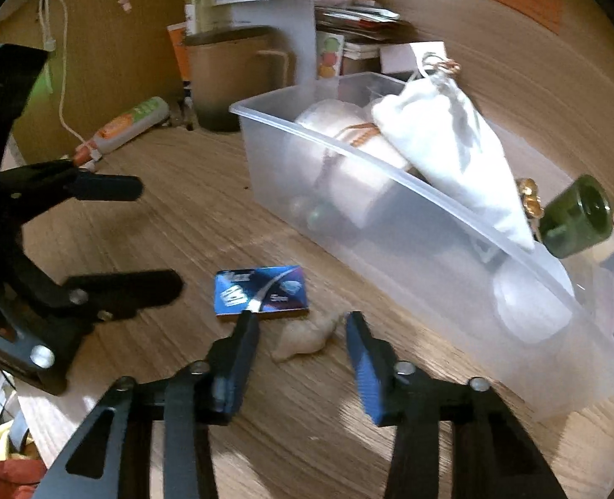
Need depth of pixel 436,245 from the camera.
9.3 centimetres
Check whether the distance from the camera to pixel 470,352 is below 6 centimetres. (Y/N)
N
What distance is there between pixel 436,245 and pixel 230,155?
18.5 centimetres
